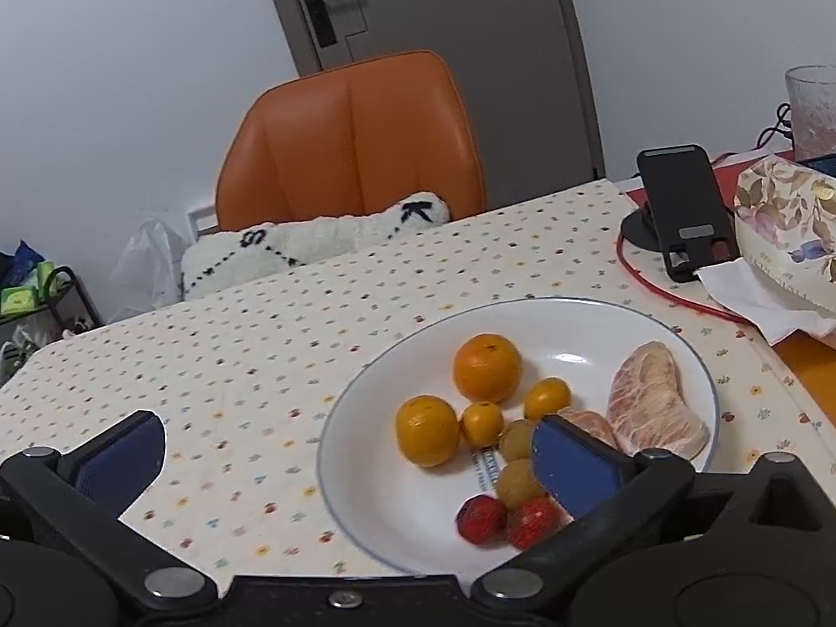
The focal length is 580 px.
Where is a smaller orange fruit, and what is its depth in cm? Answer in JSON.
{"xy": [480, 419], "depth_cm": 29.3}
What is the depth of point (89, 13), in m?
1.549
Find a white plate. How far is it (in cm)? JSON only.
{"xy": [399, 510], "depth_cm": 27.7}
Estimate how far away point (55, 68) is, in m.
1.619
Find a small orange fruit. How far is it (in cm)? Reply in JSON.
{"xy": [489, 360], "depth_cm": 31.6}
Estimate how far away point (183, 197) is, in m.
1.821
